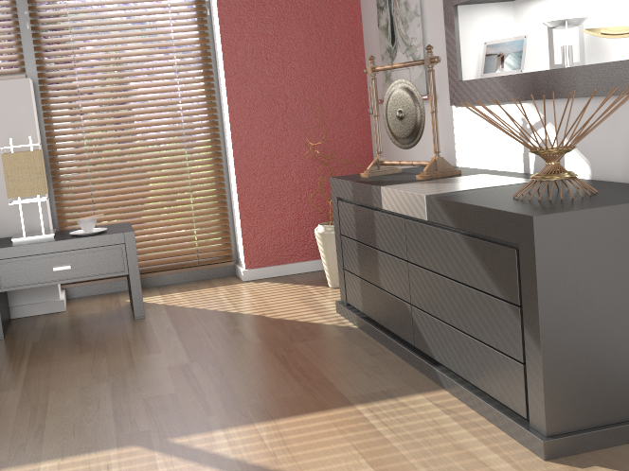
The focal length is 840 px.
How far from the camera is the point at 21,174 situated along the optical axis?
12.7 ft

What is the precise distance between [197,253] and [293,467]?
2.69 m

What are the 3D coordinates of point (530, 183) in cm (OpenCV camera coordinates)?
(60, -15, 238)

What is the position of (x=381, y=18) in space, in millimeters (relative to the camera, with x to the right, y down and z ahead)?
(341, -1114, 4315)

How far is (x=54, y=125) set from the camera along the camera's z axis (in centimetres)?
445

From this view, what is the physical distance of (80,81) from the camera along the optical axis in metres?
4.51

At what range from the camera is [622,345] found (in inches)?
84.5

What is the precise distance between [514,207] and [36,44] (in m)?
3.11

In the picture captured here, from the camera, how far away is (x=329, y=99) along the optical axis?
183 inches

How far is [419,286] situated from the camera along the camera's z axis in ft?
9.21

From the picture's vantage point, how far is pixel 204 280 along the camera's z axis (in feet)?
15.6

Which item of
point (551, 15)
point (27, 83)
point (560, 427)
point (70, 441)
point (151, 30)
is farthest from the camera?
point (151, 30)

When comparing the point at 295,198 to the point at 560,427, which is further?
the point at 295,198

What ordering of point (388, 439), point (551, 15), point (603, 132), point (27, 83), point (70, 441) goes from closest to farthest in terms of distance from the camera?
point (388, 439) → point (70, 441) → point (603, 132) → point (551, 15) → point (27, 83)

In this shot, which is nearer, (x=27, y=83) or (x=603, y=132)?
(x=603, y=132)

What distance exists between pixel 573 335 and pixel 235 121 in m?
2.78

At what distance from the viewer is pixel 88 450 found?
2.41m

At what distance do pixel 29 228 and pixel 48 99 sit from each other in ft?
2.38

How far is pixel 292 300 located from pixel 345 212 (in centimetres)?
74

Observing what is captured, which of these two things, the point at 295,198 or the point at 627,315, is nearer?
the point at 627,315

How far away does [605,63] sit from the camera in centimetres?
258

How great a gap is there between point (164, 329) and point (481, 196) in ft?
5.81

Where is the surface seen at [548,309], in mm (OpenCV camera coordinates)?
(567, 181, 2076)
